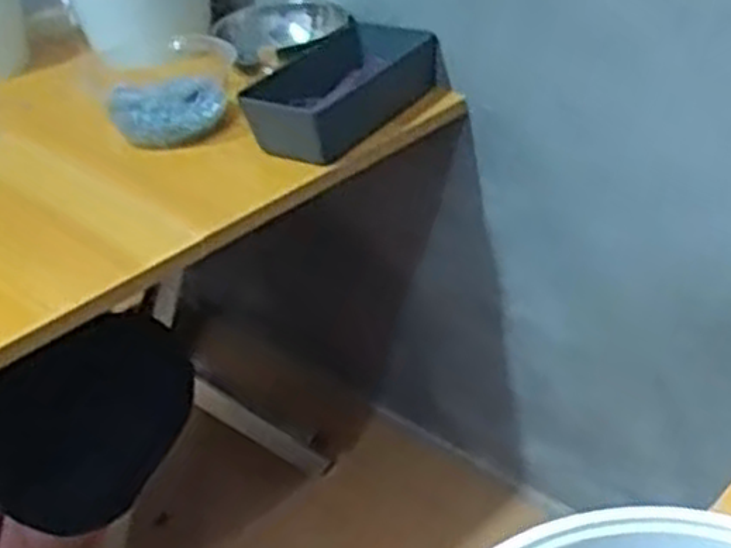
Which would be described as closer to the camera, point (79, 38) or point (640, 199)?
point (640, 199)

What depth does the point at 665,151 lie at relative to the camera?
78.8cm

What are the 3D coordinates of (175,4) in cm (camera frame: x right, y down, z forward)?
(-19.4, -28.0, 110.3)

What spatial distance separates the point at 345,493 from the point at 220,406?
0.19 m

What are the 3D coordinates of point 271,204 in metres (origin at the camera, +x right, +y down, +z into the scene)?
(-0.073, -0.054, 0.821)

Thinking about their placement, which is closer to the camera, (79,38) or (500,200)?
(500,200)

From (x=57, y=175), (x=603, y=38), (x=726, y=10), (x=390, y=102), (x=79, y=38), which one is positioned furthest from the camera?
(x=79, y=38)

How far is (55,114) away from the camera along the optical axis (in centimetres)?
107.0

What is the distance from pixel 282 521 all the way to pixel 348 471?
0.328ft

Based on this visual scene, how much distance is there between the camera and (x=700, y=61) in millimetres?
734

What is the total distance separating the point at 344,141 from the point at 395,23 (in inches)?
6.54

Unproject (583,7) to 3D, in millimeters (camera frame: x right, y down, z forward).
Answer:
(176, -214, 804)

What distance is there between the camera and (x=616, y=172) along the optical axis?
0.84 metres

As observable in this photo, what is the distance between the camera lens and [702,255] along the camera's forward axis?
0.80 m

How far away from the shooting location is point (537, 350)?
3.412 feet

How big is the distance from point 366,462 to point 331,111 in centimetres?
55.0

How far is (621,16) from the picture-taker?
0.78 meters

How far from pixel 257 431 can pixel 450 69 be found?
1.706ft

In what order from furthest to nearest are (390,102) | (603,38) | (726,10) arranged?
(390,102), (603,38), (726,10)

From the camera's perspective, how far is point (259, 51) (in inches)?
37.61

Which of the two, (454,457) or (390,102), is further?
(454,457)

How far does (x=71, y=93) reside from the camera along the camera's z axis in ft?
3.61

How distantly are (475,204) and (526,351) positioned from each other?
0.17 m
